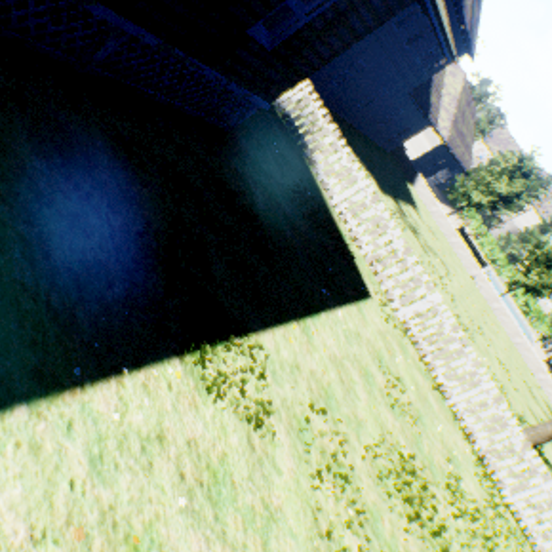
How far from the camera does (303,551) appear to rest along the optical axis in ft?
23.7

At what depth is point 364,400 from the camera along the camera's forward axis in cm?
1157

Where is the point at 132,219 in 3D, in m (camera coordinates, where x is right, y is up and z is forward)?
(-1.81, 0.72, 7.41)

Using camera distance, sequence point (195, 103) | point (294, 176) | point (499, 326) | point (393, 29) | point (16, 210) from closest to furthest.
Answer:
point (16, 210), point (195, 103), point (294, 176), point (393, 29), point (499, 326)

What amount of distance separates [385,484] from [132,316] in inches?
226

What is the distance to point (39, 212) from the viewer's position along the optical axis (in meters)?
5.85

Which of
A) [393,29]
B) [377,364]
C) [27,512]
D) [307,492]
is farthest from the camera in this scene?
[393,29]

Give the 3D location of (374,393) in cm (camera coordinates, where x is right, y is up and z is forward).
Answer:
(176, -211, 1227)

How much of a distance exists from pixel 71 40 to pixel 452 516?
424 inches

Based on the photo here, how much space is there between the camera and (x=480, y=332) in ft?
104

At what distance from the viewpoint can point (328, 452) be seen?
29.9 feet

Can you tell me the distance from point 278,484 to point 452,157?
5354 centimetres

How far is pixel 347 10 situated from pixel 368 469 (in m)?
7.57

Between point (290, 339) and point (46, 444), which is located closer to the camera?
point (46, 444)

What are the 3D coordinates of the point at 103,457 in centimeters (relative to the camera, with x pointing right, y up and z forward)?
(-145, -147, 514)

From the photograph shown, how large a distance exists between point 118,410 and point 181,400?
3.42 feet

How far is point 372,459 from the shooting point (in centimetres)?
1040

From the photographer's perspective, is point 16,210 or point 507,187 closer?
point 16,210

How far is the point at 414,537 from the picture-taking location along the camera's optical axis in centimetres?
1030

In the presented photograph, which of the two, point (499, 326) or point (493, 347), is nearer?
point (493, 347)

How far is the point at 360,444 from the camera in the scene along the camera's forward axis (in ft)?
33.9

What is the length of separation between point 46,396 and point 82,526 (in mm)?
980

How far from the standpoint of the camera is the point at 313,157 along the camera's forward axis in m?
17.9
